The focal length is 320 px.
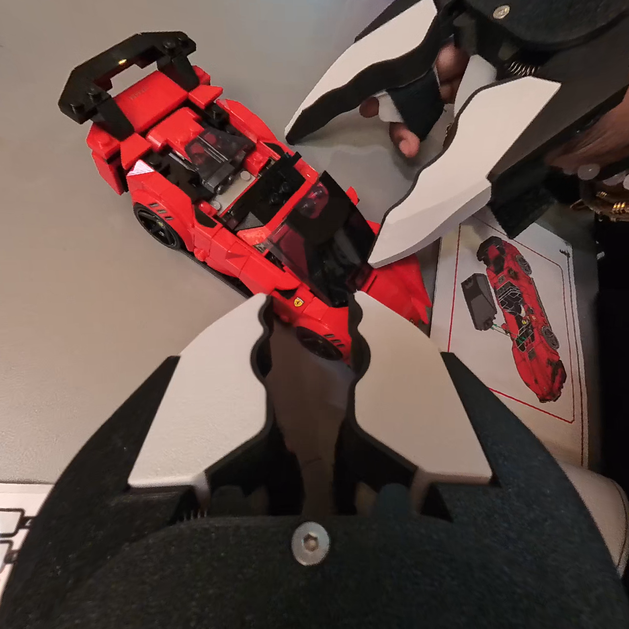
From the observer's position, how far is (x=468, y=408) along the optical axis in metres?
0.076

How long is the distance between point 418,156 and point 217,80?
0.466ft

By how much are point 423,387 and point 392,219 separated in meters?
0.083

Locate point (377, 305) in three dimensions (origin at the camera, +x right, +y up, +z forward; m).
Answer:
(0.023, 0.003, 0.116)

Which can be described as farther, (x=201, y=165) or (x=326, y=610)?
(x=201, y=165)

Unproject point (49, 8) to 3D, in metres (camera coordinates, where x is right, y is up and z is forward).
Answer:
(-0.135, 0.156, 0.167)

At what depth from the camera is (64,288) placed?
13.4 cm

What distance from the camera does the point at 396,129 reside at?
0.202 m

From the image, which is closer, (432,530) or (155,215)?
(432,530)

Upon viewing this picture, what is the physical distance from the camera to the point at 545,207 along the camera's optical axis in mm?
161

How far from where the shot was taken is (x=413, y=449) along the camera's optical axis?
0.220 ft

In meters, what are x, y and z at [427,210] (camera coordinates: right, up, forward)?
(0.047, 0.043, 0.135)

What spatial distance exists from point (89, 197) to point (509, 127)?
7.08 inches

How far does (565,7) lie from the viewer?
12.2cm

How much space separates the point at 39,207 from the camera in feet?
0.456

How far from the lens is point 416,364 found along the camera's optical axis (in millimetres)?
90

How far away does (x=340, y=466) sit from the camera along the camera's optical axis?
0.501 ft

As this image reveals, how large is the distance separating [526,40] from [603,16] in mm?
23

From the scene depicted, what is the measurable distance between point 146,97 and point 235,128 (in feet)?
0.123

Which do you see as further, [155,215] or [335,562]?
[155,215]

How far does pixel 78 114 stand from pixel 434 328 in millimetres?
190
